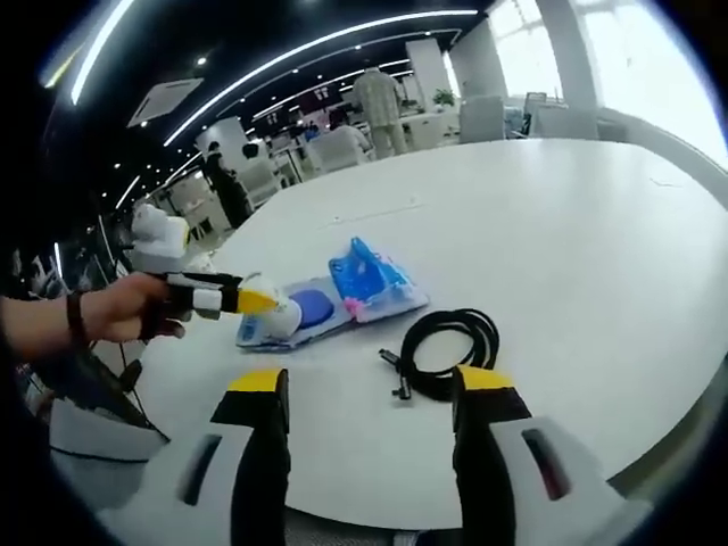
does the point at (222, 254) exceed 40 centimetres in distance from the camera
yes
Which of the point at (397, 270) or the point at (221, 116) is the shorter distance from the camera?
point at (397, 270)
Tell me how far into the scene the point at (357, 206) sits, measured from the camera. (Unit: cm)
63.7
